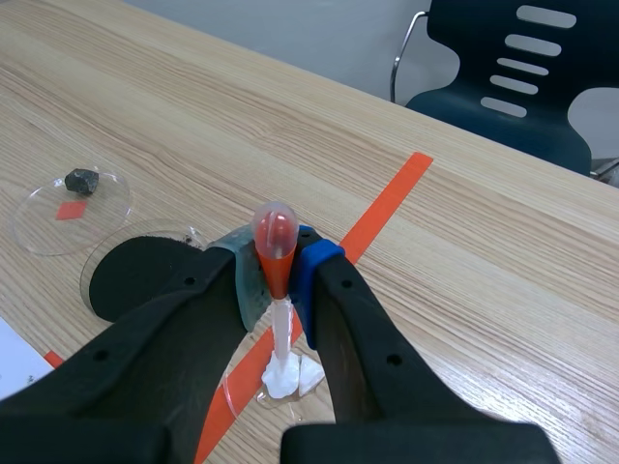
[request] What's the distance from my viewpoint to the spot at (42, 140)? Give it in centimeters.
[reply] The estimated depth of the spot at (42, 140) from the camera is 36.5 centimeters.
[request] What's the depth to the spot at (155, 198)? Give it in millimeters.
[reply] The range from the camera to the spot at (155, 198) is 321 millimeters.
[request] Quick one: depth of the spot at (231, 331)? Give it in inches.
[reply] The z-distance from the camera to the spot at (231, 331) is 4.0 inches.
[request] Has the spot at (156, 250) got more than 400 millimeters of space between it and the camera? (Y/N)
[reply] N.
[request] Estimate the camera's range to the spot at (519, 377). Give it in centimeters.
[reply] The range from the camera to the spot at (519, 377) is 23.5 centimeters.
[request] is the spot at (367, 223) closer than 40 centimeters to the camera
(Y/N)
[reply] Y.
